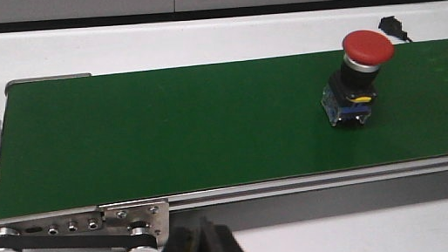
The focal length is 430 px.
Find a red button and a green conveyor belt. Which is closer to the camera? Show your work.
Red button: pixel (366, 47), depth ~ 32.1 cm
Green conveyor belt: pixel (95, 140), depth ~ 36.0 cm
Compare the depths: 32.1 < 36.0
Closer to the camera: red button
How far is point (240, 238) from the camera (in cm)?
38.3
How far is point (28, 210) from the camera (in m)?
0.313
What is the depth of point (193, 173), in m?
0.339
